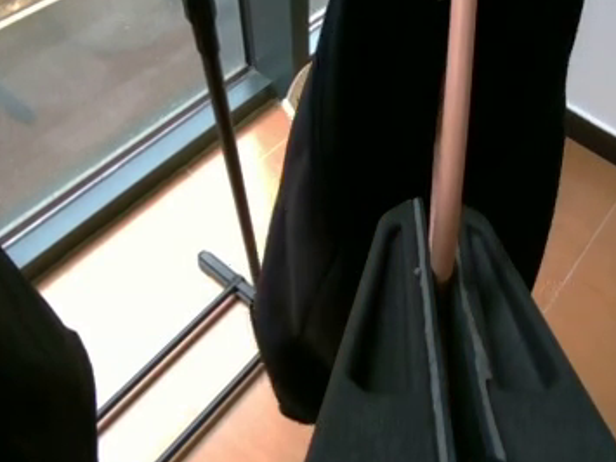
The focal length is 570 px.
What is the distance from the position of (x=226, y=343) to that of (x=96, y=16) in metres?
0.731

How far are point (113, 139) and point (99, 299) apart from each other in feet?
1.303

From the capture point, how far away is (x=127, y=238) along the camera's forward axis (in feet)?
4.653

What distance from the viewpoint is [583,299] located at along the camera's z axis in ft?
4.192

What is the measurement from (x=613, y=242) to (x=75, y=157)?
1.347 meters

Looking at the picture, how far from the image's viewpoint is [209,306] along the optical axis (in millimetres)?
1289

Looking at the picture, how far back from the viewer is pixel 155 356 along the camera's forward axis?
123.4cm

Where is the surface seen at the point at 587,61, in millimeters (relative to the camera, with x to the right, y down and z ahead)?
(737, -449, 1401)

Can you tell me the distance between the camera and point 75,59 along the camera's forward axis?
126.5 cm

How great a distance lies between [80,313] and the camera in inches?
51.72

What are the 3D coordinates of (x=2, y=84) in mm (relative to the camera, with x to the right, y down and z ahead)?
(-588, -285, 1194)

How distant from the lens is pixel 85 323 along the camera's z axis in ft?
4.263

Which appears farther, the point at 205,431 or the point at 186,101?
the point at 186,101

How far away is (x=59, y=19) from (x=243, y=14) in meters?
0.459

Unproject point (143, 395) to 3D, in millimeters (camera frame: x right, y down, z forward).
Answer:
(-332, 338, 1200)

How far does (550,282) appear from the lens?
1.308 m

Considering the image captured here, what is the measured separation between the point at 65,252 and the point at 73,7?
0.543 metres

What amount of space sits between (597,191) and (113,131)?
4.150 ft

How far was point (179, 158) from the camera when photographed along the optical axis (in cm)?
151.0
